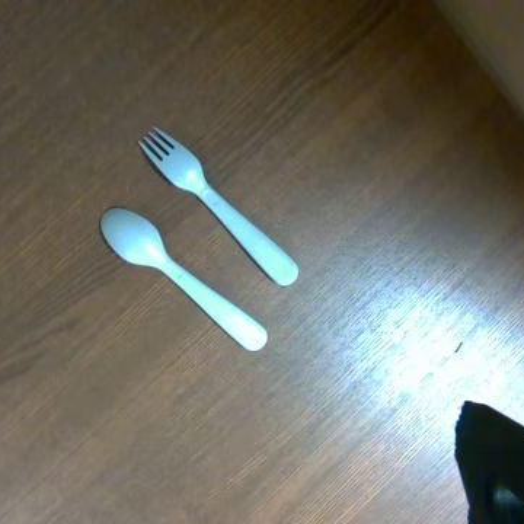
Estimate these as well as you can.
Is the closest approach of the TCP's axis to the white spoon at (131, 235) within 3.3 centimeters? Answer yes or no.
no
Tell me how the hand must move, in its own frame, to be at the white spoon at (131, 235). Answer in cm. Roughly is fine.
left by 6 centimeters, down by 6 centimeters and forward by 26 centimeters
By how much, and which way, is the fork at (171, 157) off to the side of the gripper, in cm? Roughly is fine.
left by 3 centimeters
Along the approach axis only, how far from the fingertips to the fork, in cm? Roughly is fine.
around 28 centimeters
